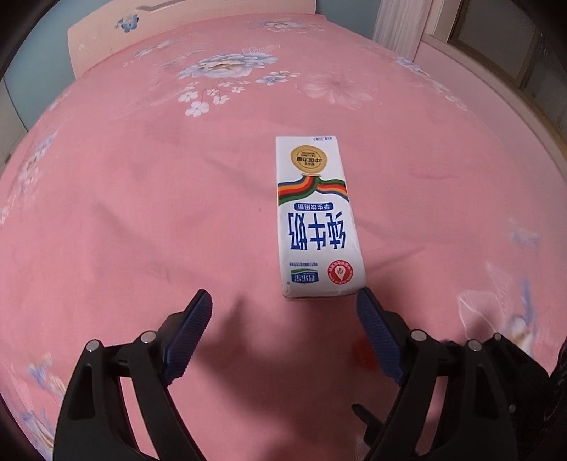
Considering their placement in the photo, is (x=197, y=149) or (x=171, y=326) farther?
(x=197, y=149)

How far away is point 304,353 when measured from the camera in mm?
130

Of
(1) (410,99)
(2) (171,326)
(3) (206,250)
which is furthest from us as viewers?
(1) (410,99)

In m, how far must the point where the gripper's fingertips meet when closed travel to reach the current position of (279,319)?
0.03

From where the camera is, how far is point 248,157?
0.673 ft

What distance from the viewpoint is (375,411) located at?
108mm

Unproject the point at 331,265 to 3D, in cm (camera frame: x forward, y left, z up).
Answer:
(12.3, -2.6, -1.7)

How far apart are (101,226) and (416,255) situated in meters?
0.30

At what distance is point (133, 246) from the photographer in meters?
0.16

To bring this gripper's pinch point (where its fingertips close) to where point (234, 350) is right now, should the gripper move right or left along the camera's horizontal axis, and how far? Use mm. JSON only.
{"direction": "left", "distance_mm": 35}

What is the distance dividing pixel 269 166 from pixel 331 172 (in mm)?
74

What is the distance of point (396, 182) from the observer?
19.6 cm

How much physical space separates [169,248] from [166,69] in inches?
20.38

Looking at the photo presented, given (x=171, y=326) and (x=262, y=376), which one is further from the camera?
(x=262, y=376)

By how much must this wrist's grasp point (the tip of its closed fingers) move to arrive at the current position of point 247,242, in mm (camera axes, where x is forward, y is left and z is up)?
(35, 29, 30)

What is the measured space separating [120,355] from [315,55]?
23.30 inches

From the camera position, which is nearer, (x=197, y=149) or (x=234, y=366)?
(x=234, y=366)

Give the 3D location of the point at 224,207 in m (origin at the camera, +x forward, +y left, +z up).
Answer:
(0.179, 0.052, 0.024)

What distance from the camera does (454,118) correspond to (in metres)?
0.30

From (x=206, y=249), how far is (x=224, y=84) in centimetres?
29.4

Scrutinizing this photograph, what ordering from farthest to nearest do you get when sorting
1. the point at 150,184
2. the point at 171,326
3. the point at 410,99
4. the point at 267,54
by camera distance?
the point at 267,54, the point at 410,99, the point at 150,184, the point at 171,326

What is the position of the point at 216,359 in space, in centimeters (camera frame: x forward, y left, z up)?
(12.5, 4.7, -8.4)

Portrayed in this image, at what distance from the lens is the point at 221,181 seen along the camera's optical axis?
0.19 metres

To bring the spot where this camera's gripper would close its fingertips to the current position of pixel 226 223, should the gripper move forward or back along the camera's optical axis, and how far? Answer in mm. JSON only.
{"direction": "forward", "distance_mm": 42}

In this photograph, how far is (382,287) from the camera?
0.15m

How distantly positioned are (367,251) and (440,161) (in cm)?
18.6

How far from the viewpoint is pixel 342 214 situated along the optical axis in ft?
0.44
